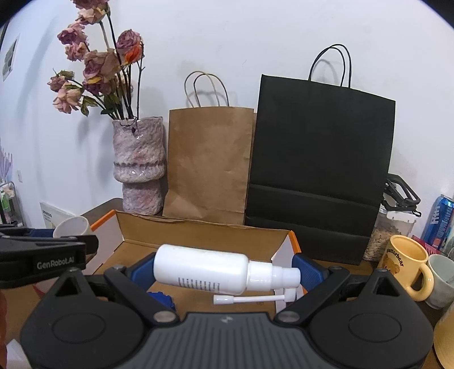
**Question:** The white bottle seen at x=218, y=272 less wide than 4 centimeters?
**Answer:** yes

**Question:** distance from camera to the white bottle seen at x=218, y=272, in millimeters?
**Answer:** It's about 112 millimeters away.

